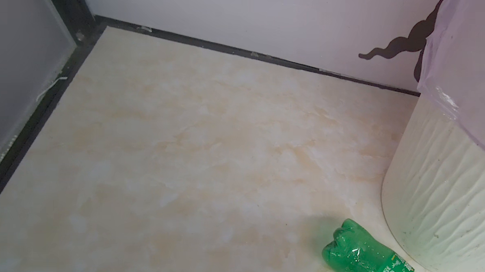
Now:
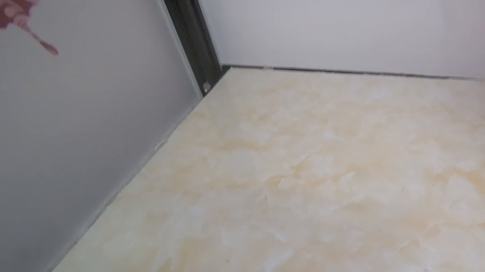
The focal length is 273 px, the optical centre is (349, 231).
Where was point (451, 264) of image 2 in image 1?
[272, 202]
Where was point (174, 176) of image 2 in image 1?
[75, 136]
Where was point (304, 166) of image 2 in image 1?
[184, 136]
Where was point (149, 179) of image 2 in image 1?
[52, 138]
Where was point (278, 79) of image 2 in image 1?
[158, 49]
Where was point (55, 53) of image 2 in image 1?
out of view
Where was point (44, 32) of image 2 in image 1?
out of view
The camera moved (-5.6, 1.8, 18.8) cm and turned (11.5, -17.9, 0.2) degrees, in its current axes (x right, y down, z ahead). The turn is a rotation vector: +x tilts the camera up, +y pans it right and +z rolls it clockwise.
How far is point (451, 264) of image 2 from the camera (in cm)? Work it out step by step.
In image 1: (272, 202)
Lens distortion: small
With the camera's turn undone = (272, 202) rotated by (-11.5, 17.9, -0.2) degrees = (360, 258)
Shift in x = 360 - 451 = -91 px
Pixels from centre = 360 - 349 = 11 px
Depth = (focal length * move right - pixels from centre * move ahead) / shift = (273 * (-5.6) - 11 * 18.8) / (-91) = (-1528.8 - 206.8) / (-91) = -1735.6 / (-91) = 19.1 cm
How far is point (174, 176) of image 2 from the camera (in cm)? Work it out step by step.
In image 1: (75, 136)
Lens distortion: small, but non-square pixels can throw off triangulation
Depth ≈ 24.5 cm
